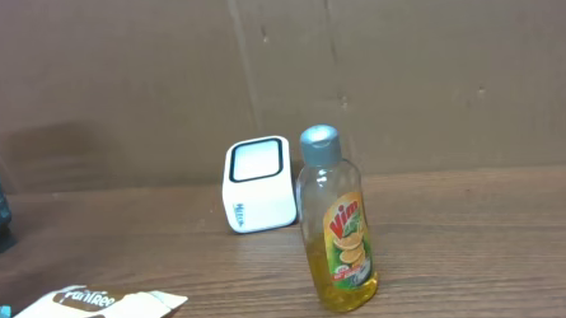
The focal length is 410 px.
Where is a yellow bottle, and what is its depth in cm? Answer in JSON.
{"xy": [328, 183], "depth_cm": 33.0}
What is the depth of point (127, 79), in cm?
67.4
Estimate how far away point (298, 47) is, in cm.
58.3
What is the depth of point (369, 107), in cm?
59.7
